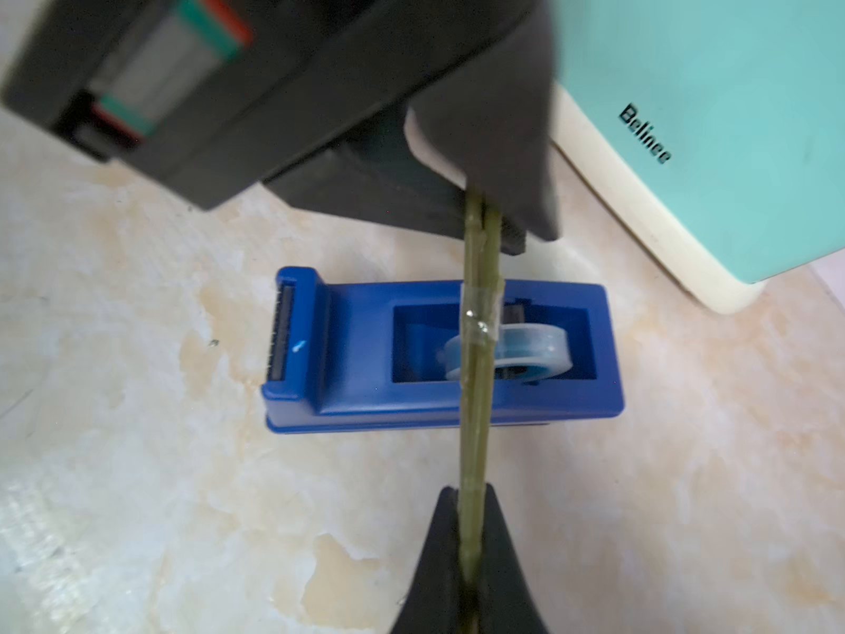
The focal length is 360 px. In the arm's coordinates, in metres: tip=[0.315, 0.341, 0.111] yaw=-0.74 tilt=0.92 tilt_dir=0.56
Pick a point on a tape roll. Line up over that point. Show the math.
Tape roll: pixel (527, 352)
Spot straight below the gripper: (405, 490)
Offset right in the image ≈ 0.028 m
Offset up in the image ≈ 0.047 m
Image right, in the arm's axes = (cos(yaw), sin(yaw)) = (cos(-0.74), sin(-0.74)) = (0.738, -0.674)
Image up, in the arm's axes = (-sin(yaw), cos(yaw)) = (0.674, 0.738)
Move = offset right × image right + offset up × image up = 0.028 × (0.738, -0.674) + 0.047 × (0.674, 0.738) = (0.052, 0.016) m
Target = tip + move = (0.315, 0.341) + (0.052, 0.016) = (0.367, 0.357) m
Length of the move = √(0.052² + 0.016²) = 0.054 m
Lined up already (within 0.02 m)? 0.054 ≥ 0.02, so no
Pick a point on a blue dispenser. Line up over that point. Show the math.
Blue dispenser: pixel (358, 352)
Spot straight below the gripper: (405, 490)
Offset right in the image ≈ -0.032 m
Offset up in the image ≈ 0.049 m
Image right, in the arm's axes = (cos(yaw), sin(yaw)) = (cos(-0.74), sin(-0.74)) = (0.738, -0.674)
Image up, in the arm's axes = (-sin(yaw), cos(yaw)) = (0.674, 0.738)
Move = offset right × image right + offset up × image up = -0.032 × (0.738, -0.674) + 0.049 × (0.674, 0.738) = (0.009, 0.058) m
Target = tip + move = (0.315, 0.341) + (0.009, 0.058) = (0.324, 0.399) m
Length of the move = √(0.009² + 0.058²) = 0.059 m
Lined up already (within 0.02 m)? 0.059 ≥ 0.02, so no
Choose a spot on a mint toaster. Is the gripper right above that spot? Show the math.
Mint toaster: pixel (769, 136)
Spot straight below the gripper: (405, 490)
Offset right in the image ≈ 0.167 m
Offset up in the image ≈ 0.167 m
Image right, in the arm's axes = (cos(yaw), sin(yaw)) = (cos(-0.74), sin(-0.74)) = (0.738, -0.674)
Image up, in the arm's axes = (-sin(yaw), cos(yaw)) = (0.674, 0.738)
Move = offset right × image right + offset up × image up = 0.167 × (0.738, -0.674) + 0.167 × (0.674, 0.738) = (0.236, 0.011) m
Target = tip + move = (0.315, 0.341) + (0.236, 0.011) = (0.551, 0.352) m
Length of the move = √(0.236² + 0.011²) = 0.236 m
Lined up (within 0.02 m)? 0.236 ≥ 0.02, so no
